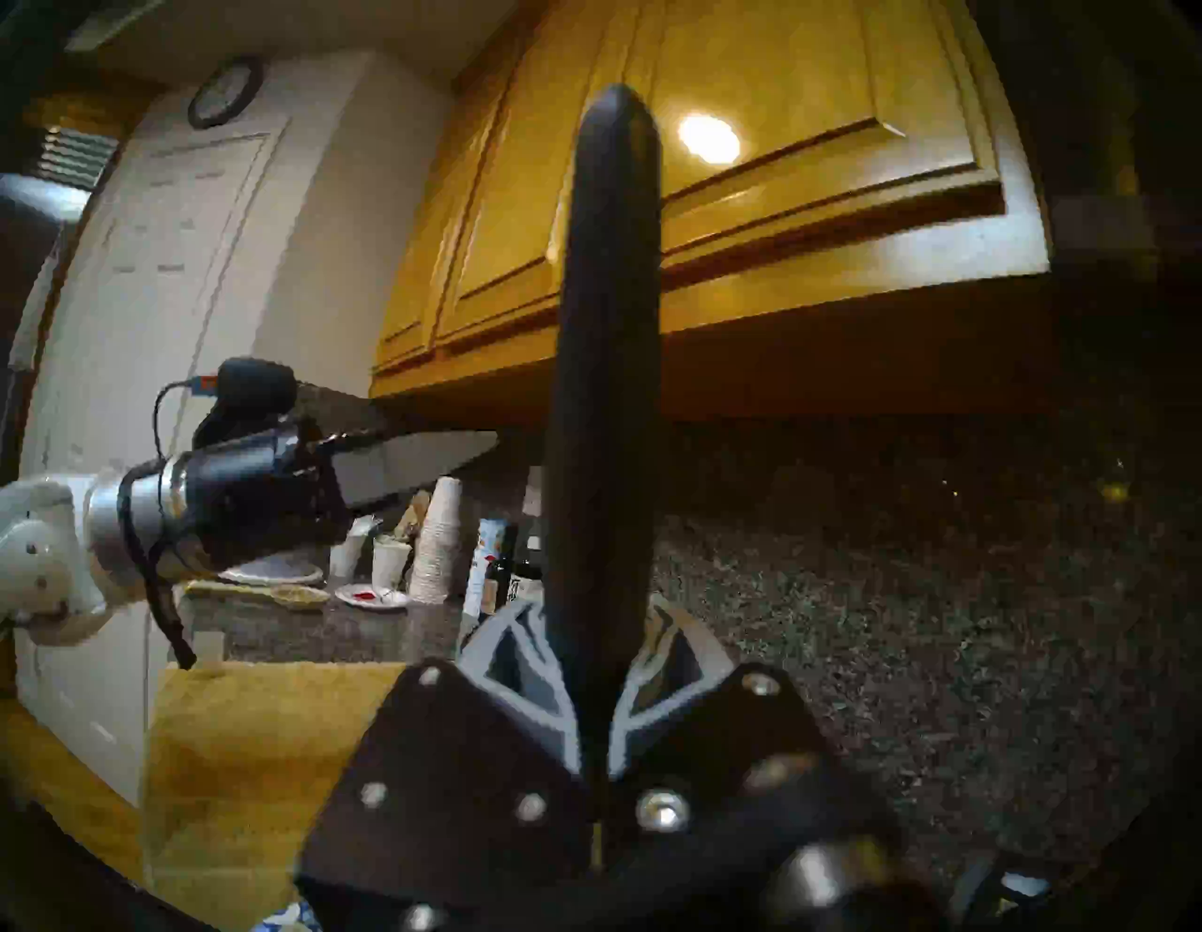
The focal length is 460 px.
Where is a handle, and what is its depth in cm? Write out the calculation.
Pixel: (598, 483)
Edges: (547, 432), (654, 437)
Apparent span = sqrt((654 - 547)^2 + (437 - 432)^2) = 107 px
True span: about 1.9 cm
Distance = focal length * true span / apparent span = 460 * 1.9 / 107 = 8.2 cm
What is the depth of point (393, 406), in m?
1.074
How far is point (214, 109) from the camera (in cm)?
109.6
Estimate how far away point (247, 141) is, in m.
1.090
